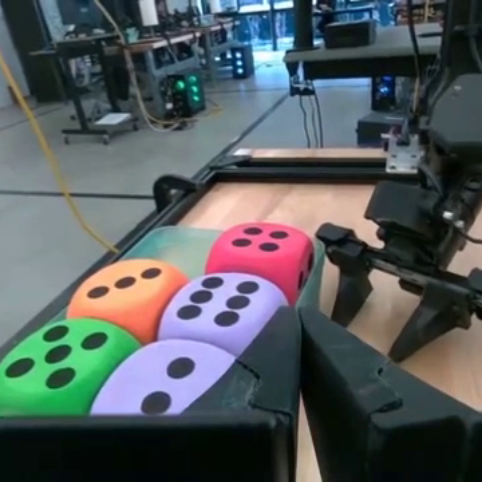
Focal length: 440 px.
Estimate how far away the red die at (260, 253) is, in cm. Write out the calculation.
Real size ≈ 8.3 cm
Endpoints: (218, 239), (309, 271)
Apparent size = sqrt((309 - 218)^2 + (271 - 239)^2) = 96 px
Depth = focal length * real size / apparent size = 440 * 8.3 / 96 = 38.0 cm
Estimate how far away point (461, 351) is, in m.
0.354
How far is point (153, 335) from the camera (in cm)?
31.7
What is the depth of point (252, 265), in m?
0.346
